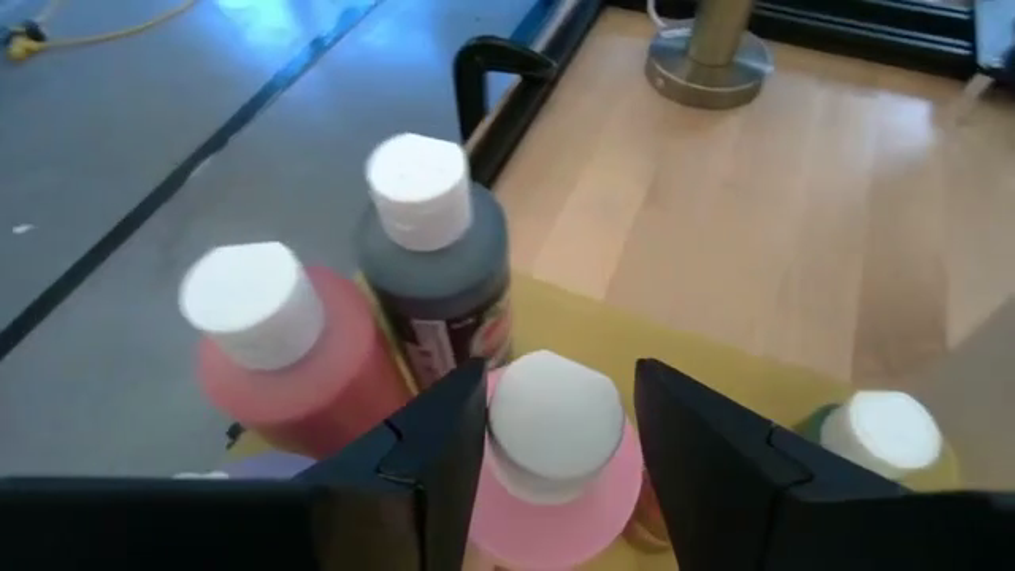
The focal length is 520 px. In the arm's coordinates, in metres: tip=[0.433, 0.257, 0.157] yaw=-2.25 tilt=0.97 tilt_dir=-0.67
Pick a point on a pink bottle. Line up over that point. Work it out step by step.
Pink bottle: pixel (554, 416)
Spot straight below the gripper: (540, 532)
Gap right in the image ≈ -0.002 m
Gap up in the image ≈ -0.015 m (measured parallel to the ground, though from here the point appears above the landing spot)
Image right, in the arm's axes = (cos(yaw), sin(yaw)) = (cos(-2.25), sin(-2.25)) = (-0.628, -0.778)
Image up, in the arm's axes = (-sin(yaw), cos(yaw)) = (0.778, -0.628)
Move = gap right × image right + gap up × image up = -0.002 × (-0.628, -0.778) + (-0.015) × (0.778, -0.628) = (-0.010, 0.011) m
Goal = tip + move = (0.433, 0.257) + (-0.010, 0.011) = (0.423, 0.268) m
Length of the move = √((-0.010)² + 0.011²) = 0.015 m
Lined up already (within 0.02 m)? 0.015 < 0.02, so yes
